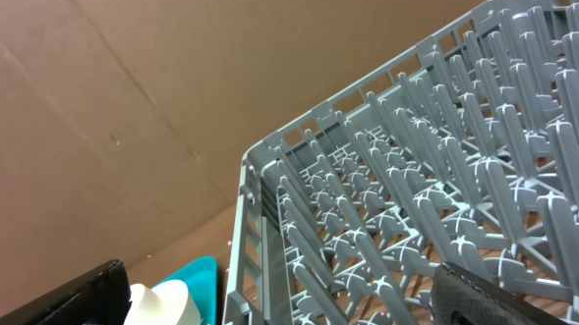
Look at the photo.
- How much more distant from the viewpoint is the spot at x=546, y=18 than the spot at x=541, y=172? Roughly is fine. Say it as you would aloud.
- One hundred forty-six millimetres
- Figure out whether the spot at x=480, y=288 or the spot at x=43, y=22 is nearer the camera.
- The spot at x=480, y=288
- I want to know how far the spot at x=516, y=12 is from the spot at x=505, y=288. Roughly is fine. Say it as you would aloud.
- Four hundred eleven millimetres
- Find the difference in distance from the camera, the spot at x=516, y=12 versus the spot at x=505, y=288. Roughly is fine. Say it as you would aloud.
- Two hundred twenty-four millimetres
